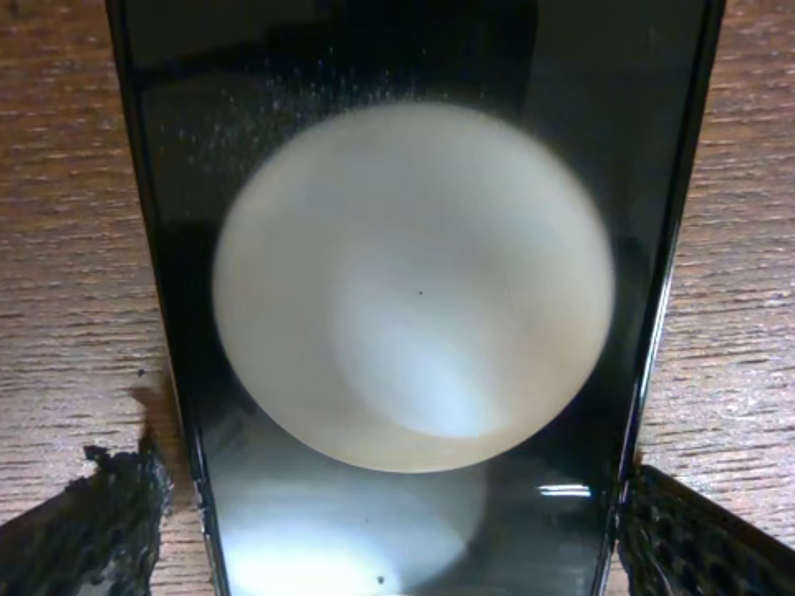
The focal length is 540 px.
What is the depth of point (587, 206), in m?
0.075
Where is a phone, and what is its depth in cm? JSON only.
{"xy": [239, 68], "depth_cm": 7.0}
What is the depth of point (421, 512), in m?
0.096
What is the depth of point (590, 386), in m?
0.087
